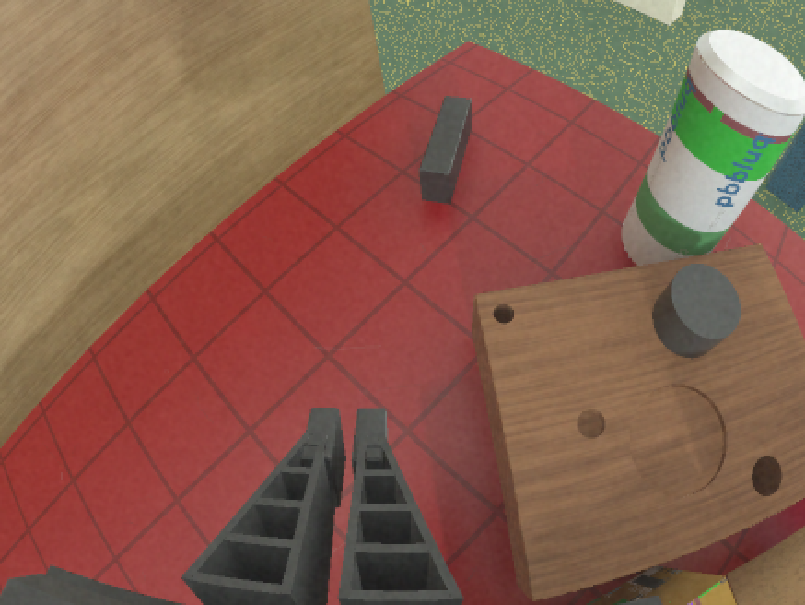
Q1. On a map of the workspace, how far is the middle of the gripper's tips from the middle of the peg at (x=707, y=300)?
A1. 143 mm

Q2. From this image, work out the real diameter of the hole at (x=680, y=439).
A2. 47 mm

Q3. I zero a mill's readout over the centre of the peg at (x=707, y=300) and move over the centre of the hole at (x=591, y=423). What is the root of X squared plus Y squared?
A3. 66 mm

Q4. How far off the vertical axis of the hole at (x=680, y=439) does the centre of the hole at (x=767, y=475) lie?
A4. 49 mm

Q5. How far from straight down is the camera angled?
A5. 27°

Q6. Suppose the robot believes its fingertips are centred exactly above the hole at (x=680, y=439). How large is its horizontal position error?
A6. 119 mm

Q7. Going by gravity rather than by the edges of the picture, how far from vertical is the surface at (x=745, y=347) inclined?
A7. 90°

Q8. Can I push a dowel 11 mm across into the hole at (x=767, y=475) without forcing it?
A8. yes

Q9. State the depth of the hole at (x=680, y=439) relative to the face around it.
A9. 3 mm

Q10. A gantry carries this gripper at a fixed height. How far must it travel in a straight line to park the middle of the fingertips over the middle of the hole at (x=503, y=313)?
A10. 78 mm

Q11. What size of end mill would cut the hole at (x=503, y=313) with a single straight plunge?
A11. 9 mm

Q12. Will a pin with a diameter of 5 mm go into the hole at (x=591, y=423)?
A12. yes

